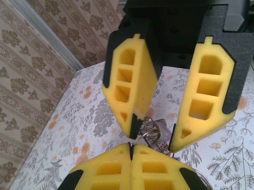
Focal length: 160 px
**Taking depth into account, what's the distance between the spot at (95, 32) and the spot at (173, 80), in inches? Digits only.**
17.8

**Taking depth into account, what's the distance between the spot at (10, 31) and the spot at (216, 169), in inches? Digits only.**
32.0

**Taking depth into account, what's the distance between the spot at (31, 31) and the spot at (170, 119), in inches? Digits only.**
28.3

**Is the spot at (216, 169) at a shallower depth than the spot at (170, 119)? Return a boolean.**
true

